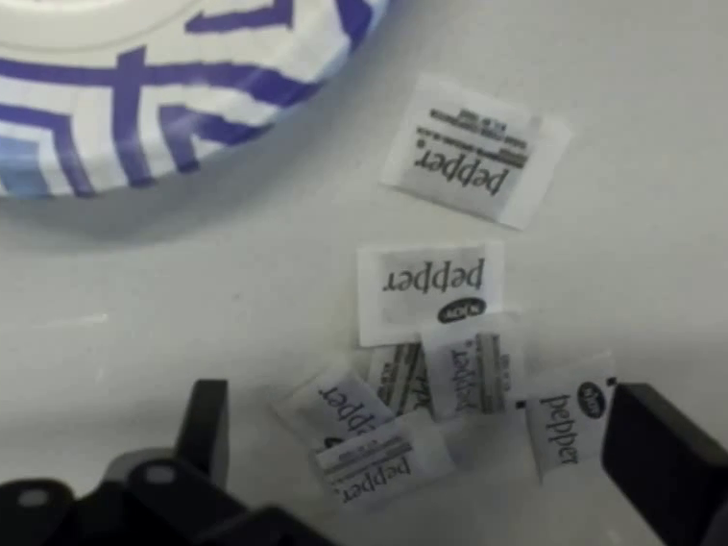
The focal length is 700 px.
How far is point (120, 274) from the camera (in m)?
0.17
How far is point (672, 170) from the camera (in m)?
0.17
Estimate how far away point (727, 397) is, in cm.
19.7
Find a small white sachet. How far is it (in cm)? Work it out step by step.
Position in the image: (475, 151)
Edges: (400, 127), (551, 180)
Size in the image = sqrt((551 - 400)^2 + (180 - 127)^2) = 160 px
Real size: about 3.9 cm
Distance from the camera = focal length * real size / size in the image = 700 * 3.9 / 160 = 17.1 cm
